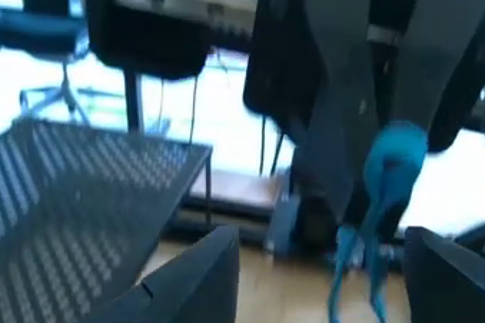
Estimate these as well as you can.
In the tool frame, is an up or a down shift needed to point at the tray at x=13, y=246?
down
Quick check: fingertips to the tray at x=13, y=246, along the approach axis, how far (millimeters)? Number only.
227
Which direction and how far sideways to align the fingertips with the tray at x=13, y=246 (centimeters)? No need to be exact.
22 left
